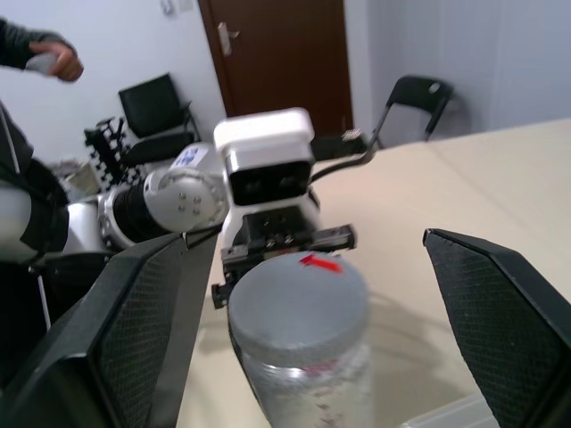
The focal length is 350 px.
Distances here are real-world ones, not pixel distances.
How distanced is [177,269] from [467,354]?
74 mm

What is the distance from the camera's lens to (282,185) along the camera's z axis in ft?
0.58

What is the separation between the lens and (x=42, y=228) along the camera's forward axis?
0.944ft

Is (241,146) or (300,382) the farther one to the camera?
(241,146)

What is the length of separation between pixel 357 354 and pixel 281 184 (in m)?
0.09

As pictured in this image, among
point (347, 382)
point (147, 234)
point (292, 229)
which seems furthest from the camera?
point (147, 234)

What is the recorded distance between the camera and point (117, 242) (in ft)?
1.01

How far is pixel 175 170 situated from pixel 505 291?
9.33 inches

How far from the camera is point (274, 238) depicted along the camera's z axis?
18.0 cm

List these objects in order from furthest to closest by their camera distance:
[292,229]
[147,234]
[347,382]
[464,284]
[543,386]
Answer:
1. [147,234]
2. [292,229]
3. [347,382]
4. [464,284]
5. [543,386]

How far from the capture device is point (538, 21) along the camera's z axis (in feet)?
2.67

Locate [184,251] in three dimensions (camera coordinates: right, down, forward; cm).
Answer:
(-2.8, 1.1, 10.2)

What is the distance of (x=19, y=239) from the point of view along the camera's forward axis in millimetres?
275

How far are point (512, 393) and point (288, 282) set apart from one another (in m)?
0.07

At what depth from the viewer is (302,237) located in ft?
0.60

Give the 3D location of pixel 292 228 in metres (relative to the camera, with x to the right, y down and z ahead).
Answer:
(0.007, 0.008, 0.187)

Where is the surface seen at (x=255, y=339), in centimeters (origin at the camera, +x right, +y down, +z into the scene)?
(-0.8, 3.9, 11.0)

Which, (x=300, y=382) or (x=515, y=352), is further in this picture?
(x=300, y=382)

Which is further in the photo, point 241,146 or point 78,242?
point 78,242

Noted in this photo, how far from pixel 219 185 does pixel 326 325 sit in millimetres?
176

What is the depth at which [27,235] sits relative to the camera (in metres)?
0.28

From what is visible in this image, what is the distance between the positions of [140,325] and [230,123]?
0.378ft

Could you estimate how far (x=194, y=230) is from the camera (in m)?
0.29
